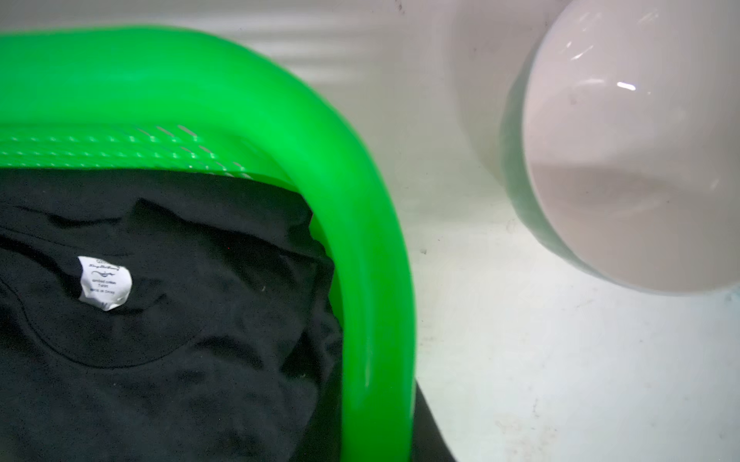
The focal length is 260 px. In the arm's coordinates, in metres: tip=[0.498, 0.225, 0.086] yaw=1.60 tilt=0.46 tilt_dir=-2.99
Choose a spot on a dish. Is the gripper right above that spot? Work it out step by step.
Dish: pixel (641, 160)
Going straight down, the gripper lands at: (377, 313)
Gap right in the picture: about 0.141 m
Gap up in the picture: about 0.086 m
Picture right, in the arm's axes = (cos(yaw), sin(yaw)) = (cos(1.60), sin(1.60)) = (-0.029, 1.000)
Picture up, in the arm's axes = (-sin(yaw), cos(yaw)) = (-1.000, -0.029)
Move = gap right * picture right + gap up * picture up = 0.141 * (-0.029, 1.000) + 0.086 * (-1.000, -0.029) = (-0.090, 0.139) m
Goal = tip + move = (0.498, 0.225) + (-0.090, 0.139) = (0.408, 0.364) m
Length of the move = sqrt((-0.090)^2 + 0.139^2) = 0.166 m
Lined up (within 0.02 m)? 0.166 >= 0.02, so no
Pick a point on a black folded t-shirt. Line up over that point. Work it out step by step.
Black folded t-shirt: pixel (160, 360)
Going straight down, the gripper lands at: (377, 313)
Gap right in the picture: about -0.114 m
Gap up in the picture: about -0.016 m
Picture right, in the arm's axes = (cos(yaw), sin(yaw)) = (cos(1.60), sin(1.60)) = (-0.029, 1.000)
Picture up, in the arm's axes = (-sin(yaw), cos(yaw)) = (-1.000, -0.029)
Move = gap right * picture right + gap up * picture up = -0.114 * (-0.029, 1.000) + (-0.016) * (-1.000, -0.029) = (0.019, -0.114) m
Goal = tip + move = (0.498, 0.225) + (0.019, -0.114) = (0.517, 0.111) m
Length of the move = sqrt(0.019^2 + (-0.114)^2) = 0.116 m
Lined up before the move (within 0.02 m)? 0.116 >= 0.02, so no
